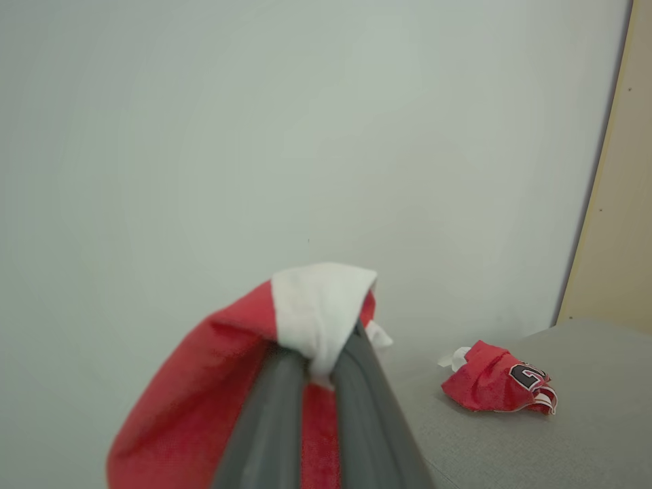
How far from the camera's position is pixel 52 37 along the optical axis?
1.399ft

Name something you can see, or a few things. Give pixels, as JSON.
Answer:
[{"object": "white band", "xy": [319, 319]}]

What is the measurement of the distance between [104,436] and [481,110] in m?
1.157

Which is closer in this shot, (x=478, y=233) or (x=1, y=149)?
(x=1, y=149)

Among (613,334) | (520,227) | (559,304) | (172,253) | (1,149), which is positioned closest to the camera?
(1,149)

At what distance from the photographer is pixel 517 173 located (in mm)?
1092

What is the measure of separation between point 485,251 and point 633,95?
78.7cm

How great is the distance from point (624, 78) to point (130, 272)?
1702 millimetres

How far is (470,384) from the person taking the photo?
57.5 centimetres

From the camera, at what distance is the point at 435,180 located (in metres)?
0.892

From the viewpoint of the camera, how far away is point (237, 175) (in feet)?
1.980

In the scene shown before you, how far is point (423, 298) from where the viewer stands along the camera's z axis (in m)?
0.958

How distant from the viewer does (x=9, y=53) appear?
0.404 m

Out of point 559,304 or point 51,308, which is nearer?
point 51,308

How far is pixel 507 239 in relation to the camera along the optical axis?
1.142 metres

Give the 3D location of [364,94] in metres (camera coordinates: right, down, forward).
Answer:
(0.081, -0.320, 0.722)

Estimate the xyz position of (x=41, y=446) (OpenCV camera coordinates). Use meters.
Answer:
(-0.471, 0.335, 0.491)

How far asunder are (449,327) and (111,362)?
3.019ft
